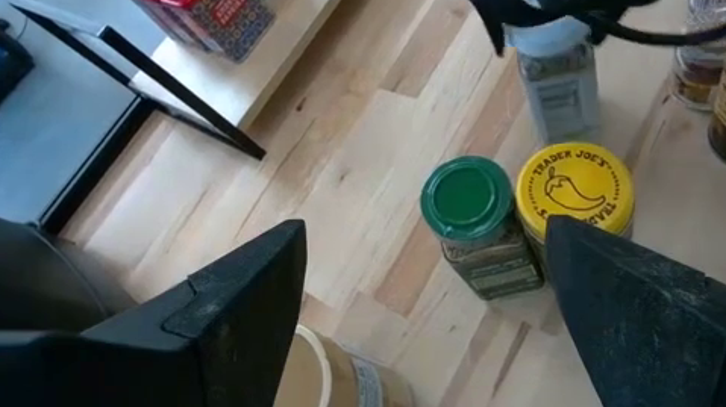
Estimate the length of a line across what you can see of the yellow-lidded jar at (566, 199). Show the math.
Actual size ≈ 5.0 cm
Endpoints: (520, 218), (629, 174)
Size in pixels = sqrt((629 - 520)^2 + (218 - 174)^2) = 118 px
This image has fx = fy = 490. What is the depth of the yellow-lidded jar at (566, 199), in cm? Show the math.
Depth = focal length * actual size / size in pixels = 490 * 5.0 / 118 = 20.8 cm
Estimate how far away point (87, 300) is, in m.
0.353
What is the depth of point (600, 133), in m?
0.337
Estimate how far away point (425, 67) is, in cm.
43.5
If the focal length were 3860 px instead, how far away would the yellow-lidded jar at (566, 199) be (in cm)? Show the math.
Depth = focal length * actual size / size in pixels = 3860 * 5.0 / 118 = 163.6 cm
